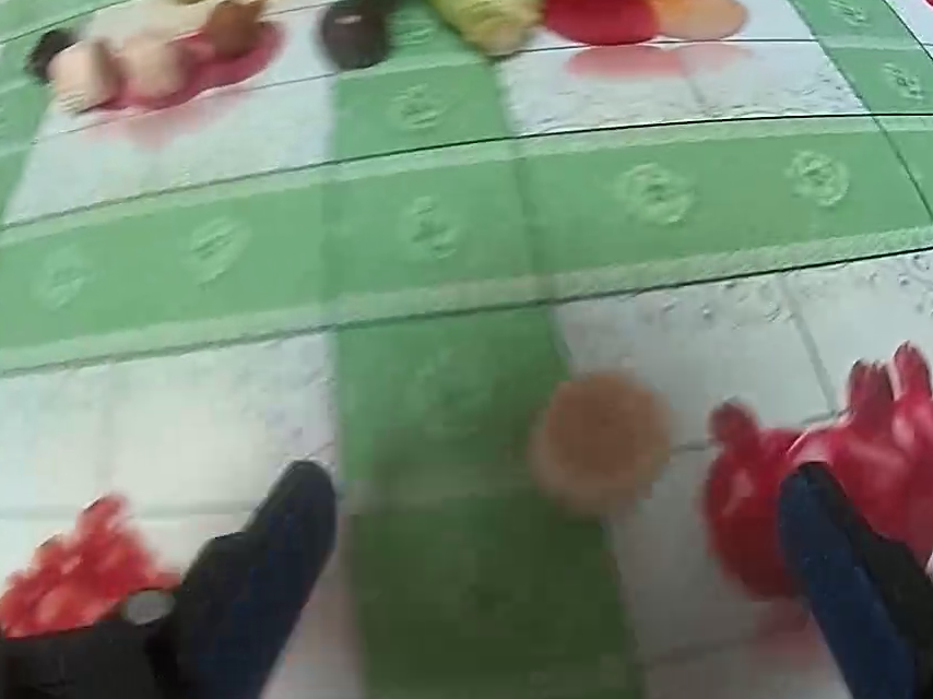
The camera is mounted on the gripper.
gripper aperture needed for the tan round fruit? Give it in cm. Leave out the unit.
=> 2.8
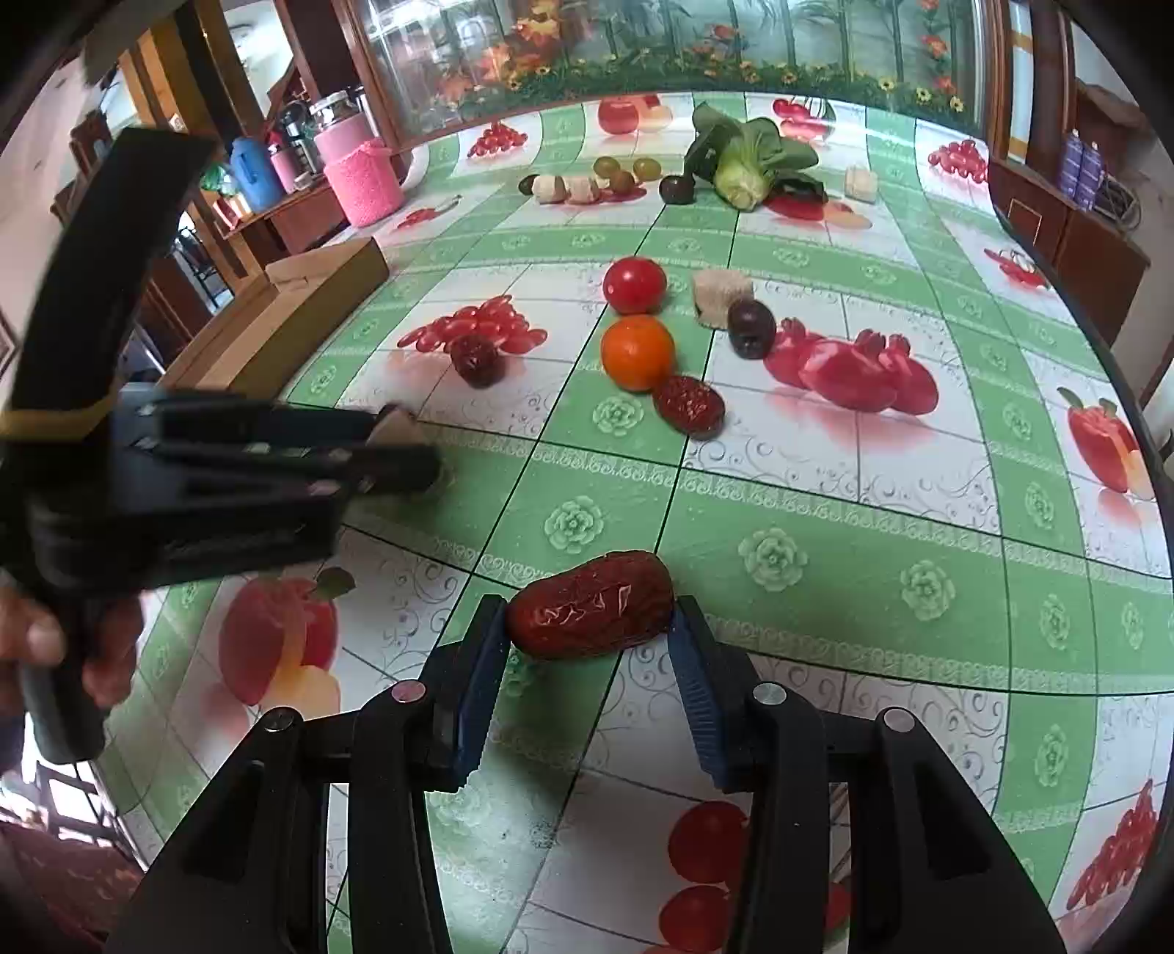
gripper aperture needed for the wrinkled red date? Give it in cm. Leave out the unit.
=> 2.4
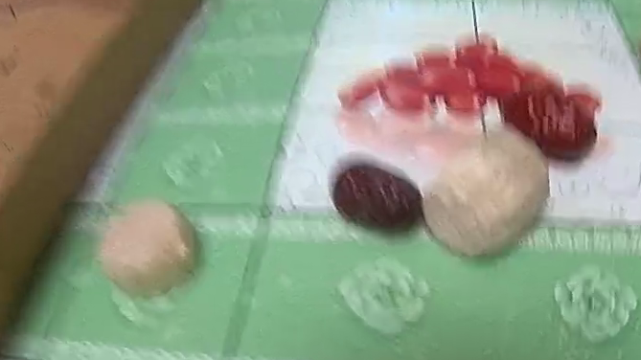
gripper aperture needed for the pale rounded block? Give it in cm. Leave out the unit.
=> 3.7
